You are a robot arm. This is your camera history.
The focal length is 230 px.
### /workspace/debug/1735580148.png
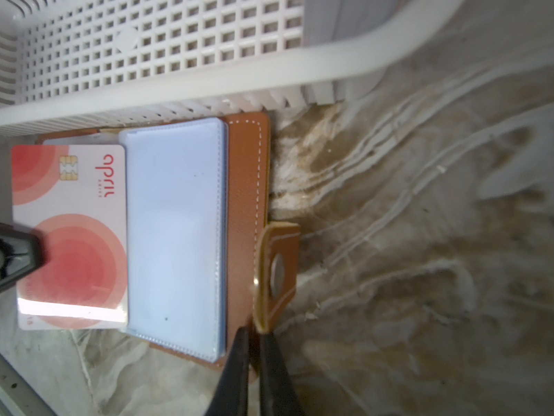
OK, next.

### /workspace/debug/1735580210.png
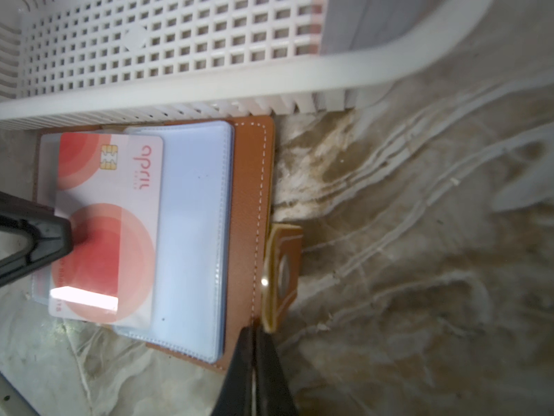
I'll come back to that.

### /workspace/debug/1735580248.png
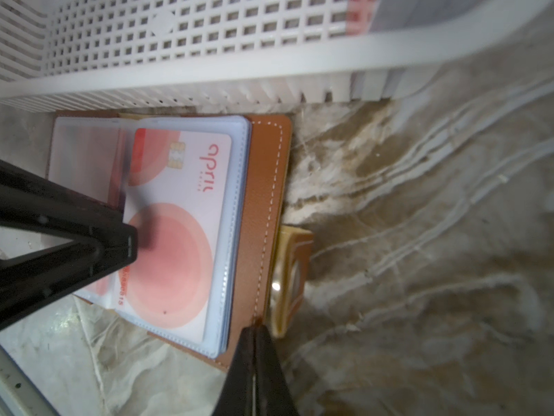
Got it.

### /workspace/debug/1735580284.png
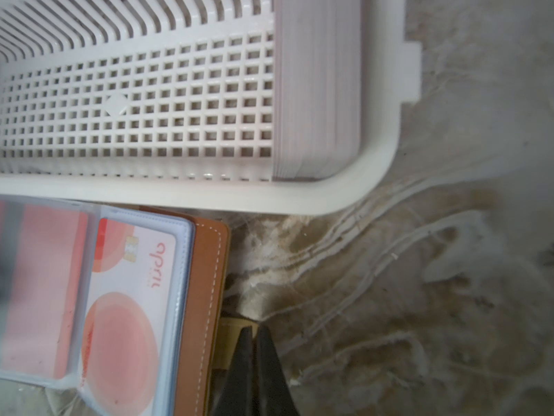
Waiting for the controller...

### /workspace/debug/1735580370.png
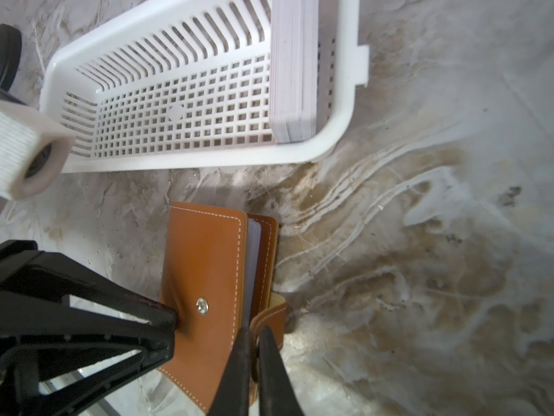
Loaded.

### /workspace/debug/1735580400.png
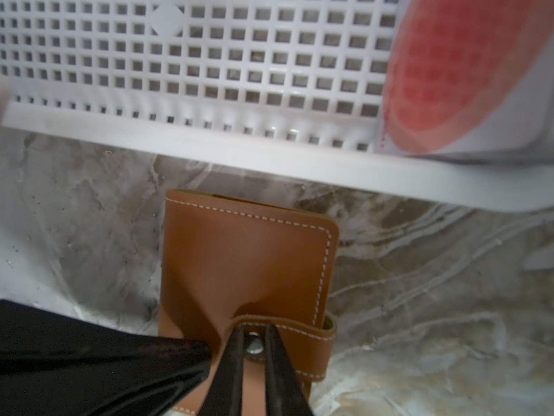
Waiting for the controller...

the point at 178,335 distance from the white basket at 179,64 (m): 0.116
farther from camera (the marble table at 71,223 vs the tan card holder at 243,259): marble table
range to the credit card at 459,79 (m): 0.058
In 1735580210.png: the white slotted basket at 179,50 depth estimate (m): 0.111
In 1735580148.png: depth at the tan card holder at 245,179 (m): 0.094
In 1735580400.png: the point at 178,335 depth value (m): 0.105
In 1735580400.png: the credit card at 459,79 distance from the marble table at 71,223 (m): 0.177
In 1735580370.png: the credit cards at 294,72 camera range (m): 0.086
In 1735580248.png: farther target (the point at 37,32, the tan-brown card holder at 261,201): point at 37,32
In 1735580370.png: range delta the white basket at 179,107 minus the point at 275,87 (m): 0.090
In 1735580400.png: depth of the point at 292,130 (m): 0.101
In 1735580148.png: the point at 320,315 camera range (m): 0.091
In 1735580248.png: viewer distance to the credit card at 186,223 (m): 0.098
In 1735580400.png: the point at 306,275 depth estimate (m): 0.090
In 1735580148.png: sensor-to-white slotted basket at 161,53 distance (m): 0.114
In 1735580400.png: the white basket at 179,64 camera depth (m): 0.101
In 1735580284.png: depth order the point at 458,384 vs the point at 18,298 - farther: point at 18,298
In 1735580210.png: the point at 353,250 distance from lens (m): 0.090
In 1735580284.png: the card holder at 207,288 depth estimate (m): 0.097
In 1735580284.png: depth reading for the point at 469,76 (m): 0.096
